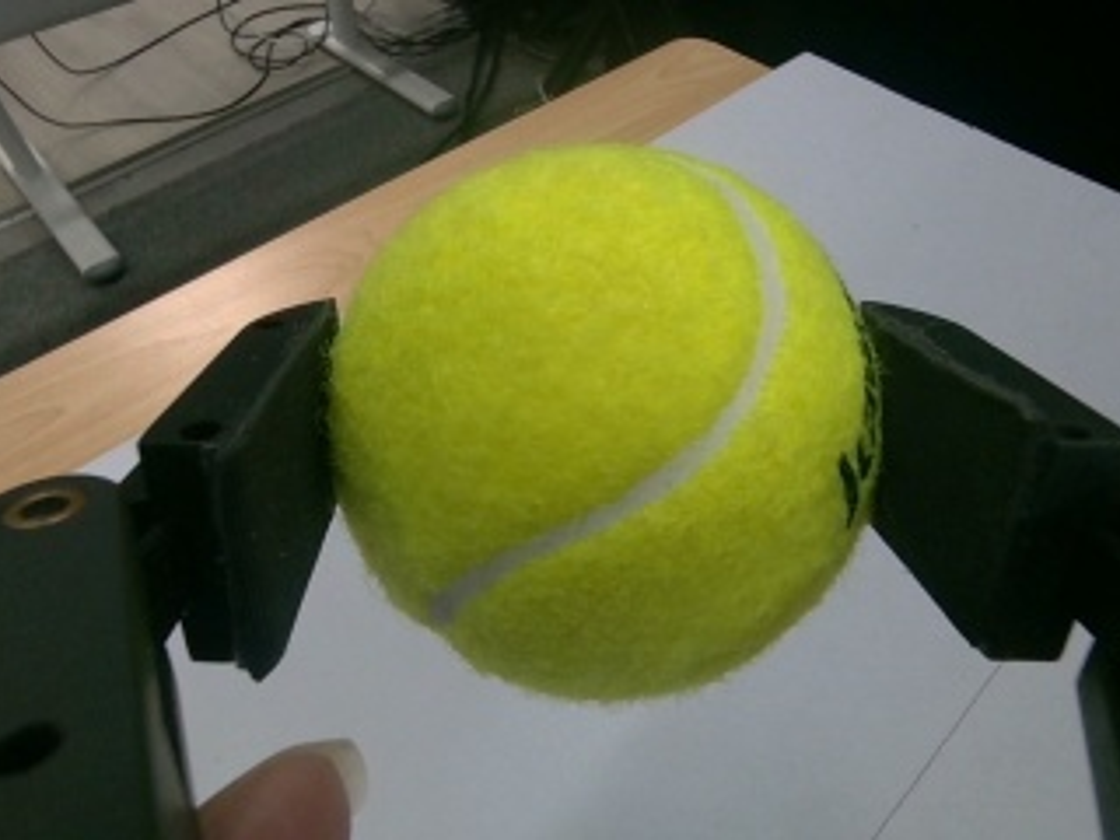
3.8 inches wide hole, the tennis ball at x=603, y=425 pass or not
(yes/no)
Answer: yes
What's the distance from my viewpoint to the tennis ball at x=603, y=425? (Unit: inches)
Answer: It's 3.1 inches away.
